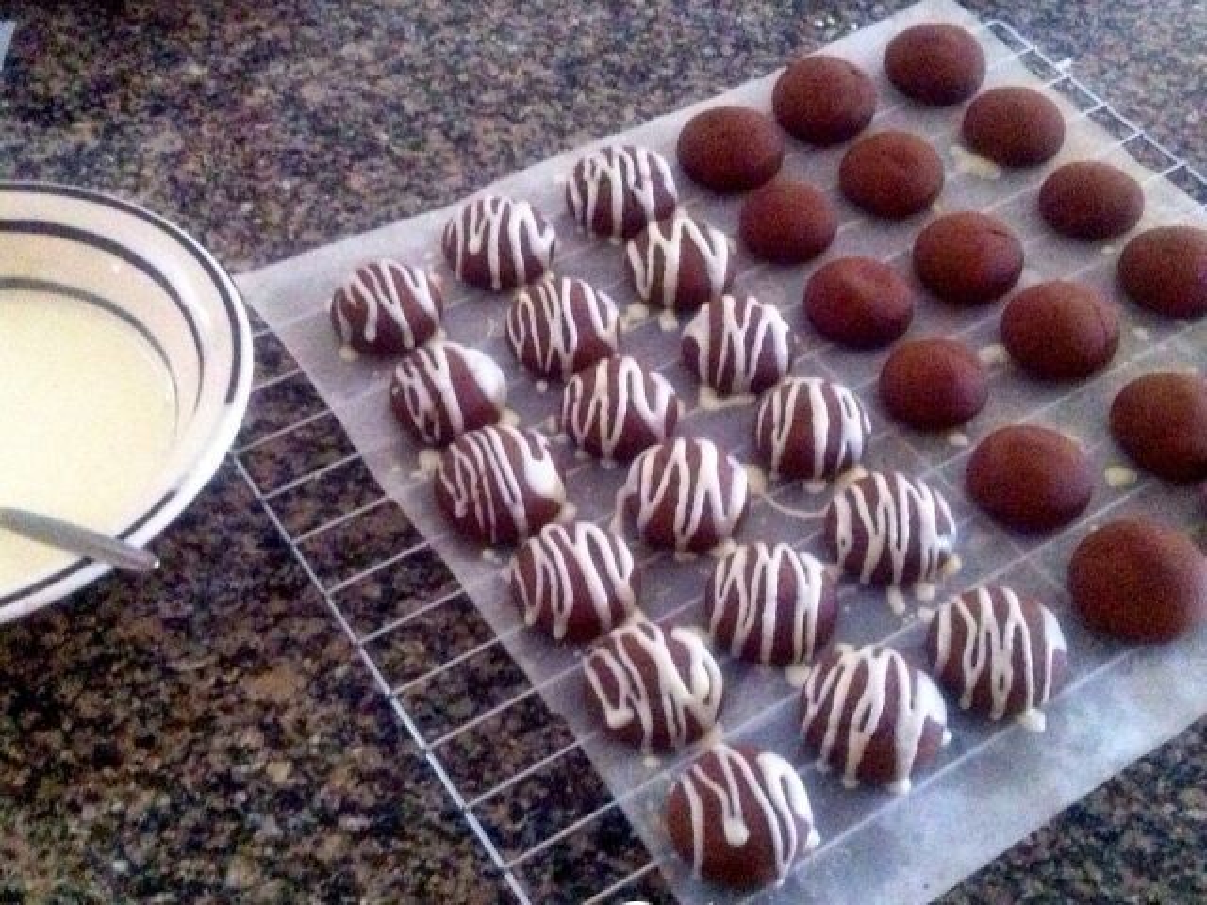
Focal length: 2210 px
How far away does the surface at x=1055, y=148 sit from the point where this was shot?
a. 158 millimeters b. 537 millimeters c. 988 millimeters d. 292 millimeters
c
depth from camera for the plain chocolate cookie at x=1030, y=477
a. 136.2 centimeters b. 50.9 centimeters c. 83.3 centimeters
c
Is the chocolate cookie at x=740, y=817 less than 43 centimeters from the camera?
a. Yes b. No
b
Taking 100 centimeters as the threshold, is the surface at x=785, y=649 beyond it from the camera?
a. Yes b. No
b
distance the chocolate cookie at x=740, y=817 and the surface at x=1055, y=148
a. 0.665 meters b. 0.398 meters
b
